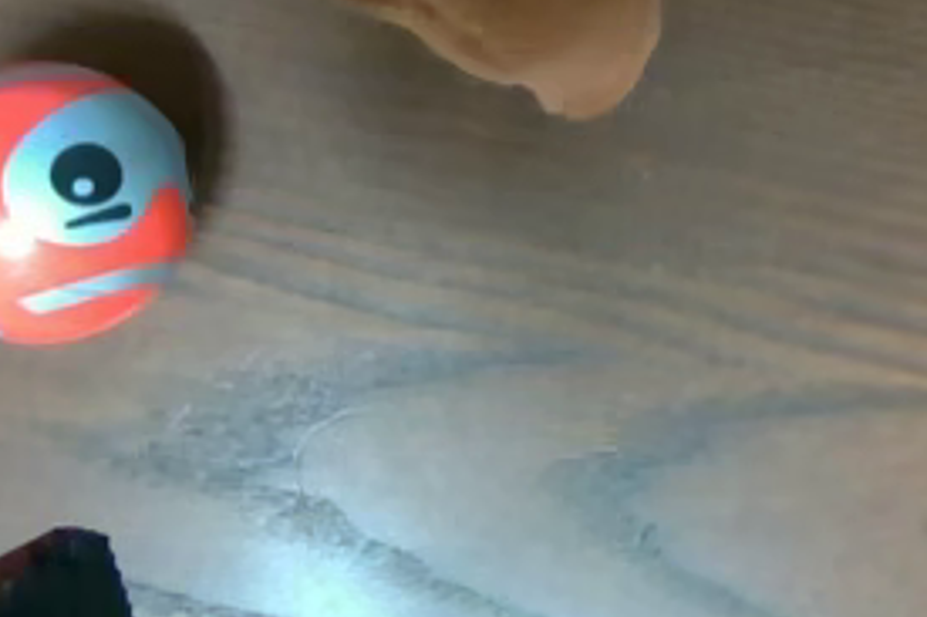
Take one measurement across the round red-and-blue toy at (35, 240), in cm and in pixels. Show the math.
Actual size ≈ 5.7 cm
Endpoints: (35, 65), (35, 342)
Size in the image = 342 - 65 = 277 px
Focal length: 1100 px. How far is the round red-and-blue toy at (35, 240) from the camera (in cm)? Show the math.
Depth = focal length · actual size / size in the image = 1100 · 5.7 / 277 = 22.6 cm
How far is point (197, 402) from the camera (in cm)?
26.7
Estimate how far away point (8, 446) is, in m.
0.261
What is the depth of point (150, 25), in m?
0.264
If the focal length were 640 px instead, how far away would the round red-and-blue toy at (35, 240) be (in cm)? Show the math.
Depth = focal length · actual size / size in the image = 640 · 5.7 / 277 = 13.2 cm
